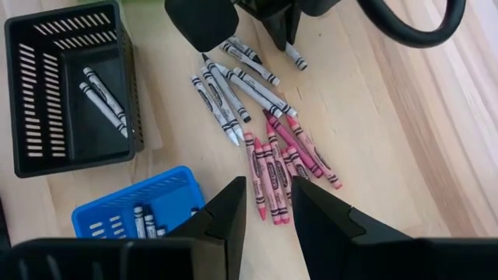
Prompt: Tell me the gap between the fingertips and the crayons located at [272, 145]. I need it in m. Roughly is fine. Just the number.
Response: 0.16

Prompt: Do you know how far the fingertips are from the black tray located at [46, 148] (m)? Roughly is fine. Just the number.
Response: 0.26

